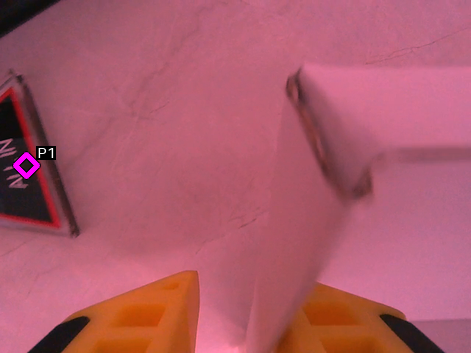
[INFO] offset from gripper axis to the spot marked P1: 8.1cm to the left / 2.7cm up
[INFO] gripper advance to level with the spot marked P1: 3.5cm
